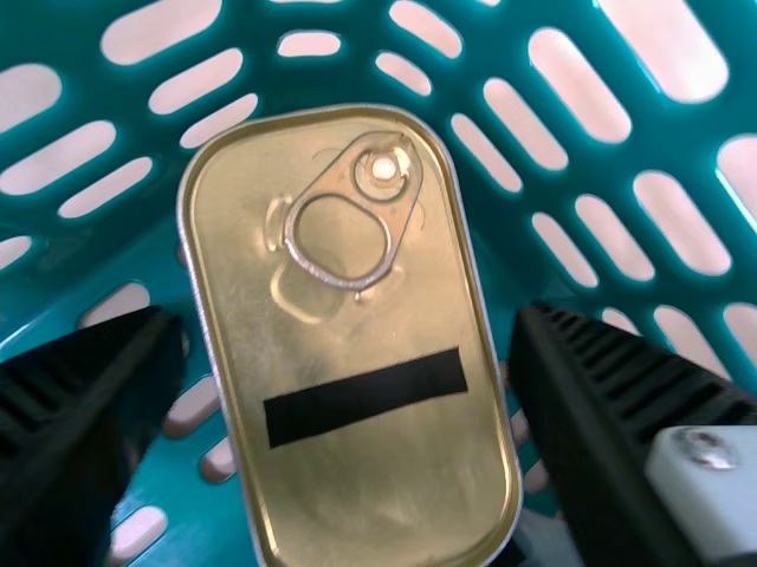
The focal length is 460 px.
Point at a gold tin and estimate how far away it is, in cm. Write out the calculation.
Position in the image: (354, 471)
Endpoints: (216, 377), (486, 317)
Size in pixels = √((486 - 216)² + (377 - 317)²) = 277 px
True size ≈ 5.8 cm
Depth = focal length × true size / size in pixels = 460 × 5.8 / 277 = 9.6 cm
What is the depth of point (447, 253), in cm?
10.0
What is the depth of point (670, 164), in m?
0.08
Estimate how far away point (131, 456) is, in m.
0.09
